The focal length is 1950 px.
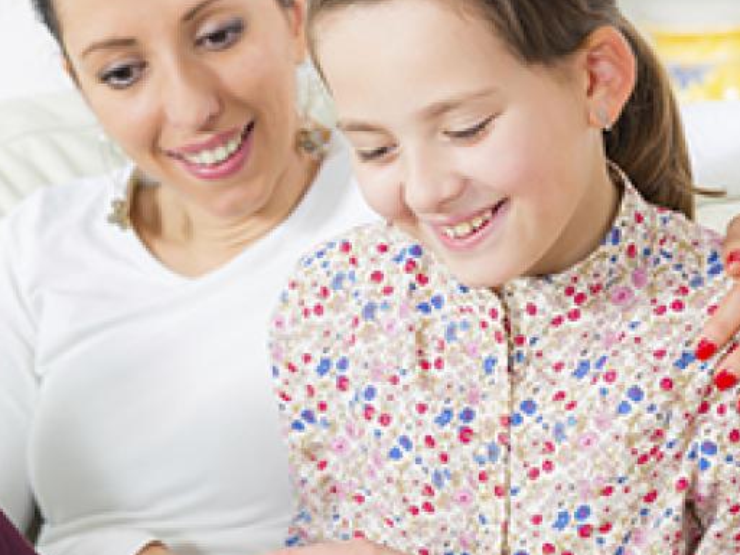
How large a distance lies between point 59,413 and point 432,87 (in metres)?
0.62

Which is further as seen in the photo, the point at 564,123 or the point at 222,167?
the point at 222,167

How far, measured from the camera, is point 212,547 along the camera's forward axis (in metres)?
1.63

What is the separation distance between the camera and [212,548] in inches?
64.1

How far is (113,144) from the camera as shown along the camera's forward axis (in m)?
2.11

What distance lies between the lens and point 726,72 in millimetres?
2587

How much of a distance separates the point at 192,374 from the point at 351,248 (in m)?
0.28

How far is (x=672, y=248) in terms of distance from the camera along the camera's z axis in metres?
1.35

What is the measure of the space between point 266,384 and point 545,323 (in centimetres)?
37

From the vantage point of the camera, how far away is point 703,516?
1.29 metres

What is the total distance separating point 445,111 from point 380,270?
0.73 ft

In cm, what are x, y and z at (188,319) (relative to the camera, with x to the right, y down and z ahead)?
(-16, 4, 169)

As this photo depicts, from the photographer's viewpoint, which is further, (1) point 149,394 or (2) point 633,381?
(1) point 149,394

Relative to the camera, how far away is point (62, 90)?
2549 millimetres

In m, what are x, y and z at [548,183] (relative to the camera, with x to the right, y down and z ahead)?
(0.11, -0.06, 1.24)

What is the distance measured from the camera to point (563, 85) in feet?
4.13

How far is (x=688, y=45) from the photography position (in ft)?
8.55

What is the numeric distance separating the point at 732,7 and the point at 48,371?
54.5 inches

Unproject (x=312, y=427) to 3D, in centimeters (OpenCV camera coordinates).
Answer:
(-4, 11, 143)

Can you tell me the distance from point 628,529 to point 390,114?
1.06 ft

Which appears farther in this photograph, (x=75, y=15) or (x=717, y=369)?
(x=75, y=15)
